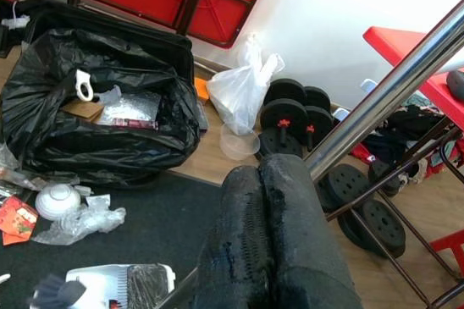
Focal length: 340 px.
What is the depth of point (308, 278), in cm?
6.2
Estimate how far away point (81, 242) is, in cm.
79.6
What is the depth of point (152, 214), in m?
0.929
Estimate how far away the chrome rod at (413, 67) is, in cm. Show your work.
Real span ≈ 1.4 cm
Edge pixels: (404, 58), (425, 79)
Span in the image = √((425 - 404)² + (79 - 58)²) = 30 px
Depth = focal length × real span / span in the image = 340 × 1.4 / 30 = 15.9 cm
